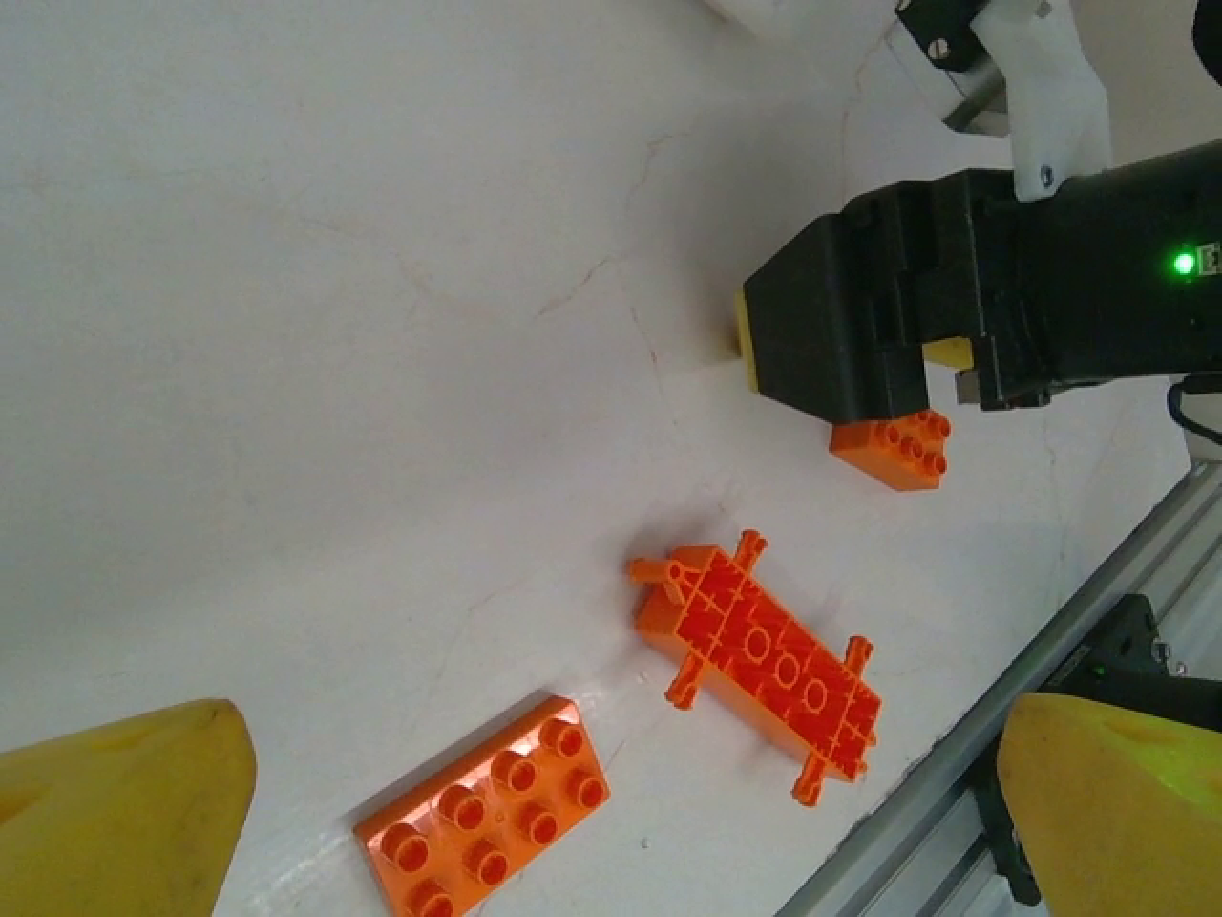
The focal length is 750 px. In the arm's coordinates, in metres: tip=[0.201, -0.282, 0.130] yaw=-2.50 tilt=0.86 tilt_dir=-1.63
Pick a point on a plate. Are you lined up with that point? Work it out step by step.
Plate: pixel (487, 805)
Spot straight below the gripper: (346, 668)
Gap right in the picture: about 0.033 m
Gap up in the picture: about -0.035 m
Picture right, in the arm's axes = (cos(yaw), sin(yaw)) = (cos(-2.50), sin(-2.50)) = (-0.801, -0.598)
Picture up, in the arm's axes = (-sin(yaw), cos(yaw)) = (0.598, -0.801)
Move = gap right * picture right + gap up * picture up = 0.033 * (-0.801, -0.598) + (-0.035) * (0.598, -0.801) = (-0.047, 0.008) m
Target = tip + move = (0.201, -0.282) + (-0.047, 0.008) = (0.154, -0.274) m
Distance to move = sqrt((-0.047)^2 + 0.008^2) = 0.048 m
Lined up (within 0.02 m)? 0.048 >= 0.02, so no
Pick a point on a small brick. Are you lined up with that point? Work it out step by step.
Small brick: pixel (892, 446)
Spot straight below the gripper: (346, 668)
Gap right in the picture: about 0.193 m
Gap up in the picture: about 0.072 m
Picture right, in the arm's axes = (cos(yaw), sin(yaw)) = (cos(-2.50), sin(-2.50)) = (-0.801, -0.598)
Picture up, in the arm's axes = (-sin(yaw), cos(yaw)) = (0.598, -0.801)
Move = gap right * picture right + gap up * picture up = 0.193 * (-0.801, -0.598) + 0.072 * (0.598, -0.801) = (-0.112, -0.173) m
Target = tip + move = (0.201, -0.282) + (-0.112, -0.173) = (0.089, -0.455) m
Distance to move = sqrt((-0.112)^2 + (-0.173)^2) = 0.206 m
Lined up (within 0.02 m)? 0.206 >= 0.02, so no
